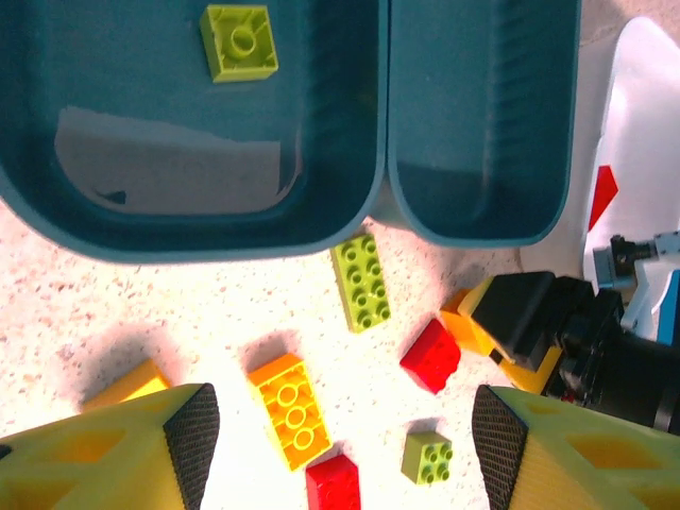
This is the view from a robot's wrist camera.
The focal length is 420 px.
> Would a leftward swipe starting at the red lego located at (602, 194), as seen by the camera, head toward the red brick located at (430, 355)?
yes
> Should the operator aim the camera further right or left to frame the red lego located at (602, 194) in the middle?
right
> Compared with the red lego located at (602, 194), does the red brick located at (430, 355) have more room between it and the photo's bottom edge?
no
